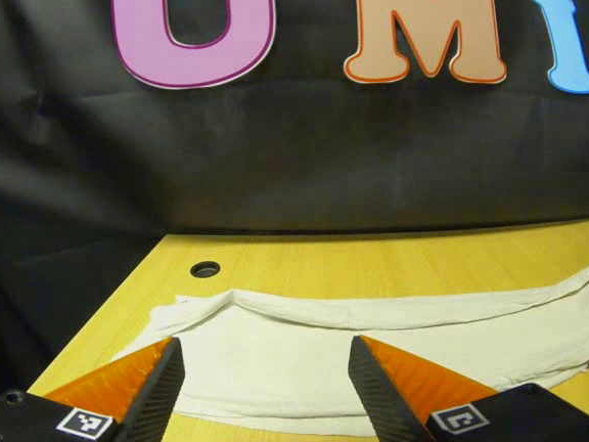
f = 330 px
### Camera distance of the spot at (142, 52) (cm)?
It's roughly 40.5 centimeters from the lens.

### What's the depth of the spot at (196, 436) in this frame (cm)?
About 25.9 centimeters from the camera.

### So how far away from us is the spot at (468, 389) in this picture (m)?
About 0.095 meters.

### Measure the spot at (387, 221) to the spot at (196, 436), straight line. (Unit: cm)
The distance is about 49.5 centimeters.

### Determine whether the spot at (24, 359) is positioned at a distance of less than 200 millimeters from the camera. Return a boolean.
False

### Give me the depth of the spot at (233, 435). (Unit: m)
The spot at (233, 435) sits about 0.265 meters away.

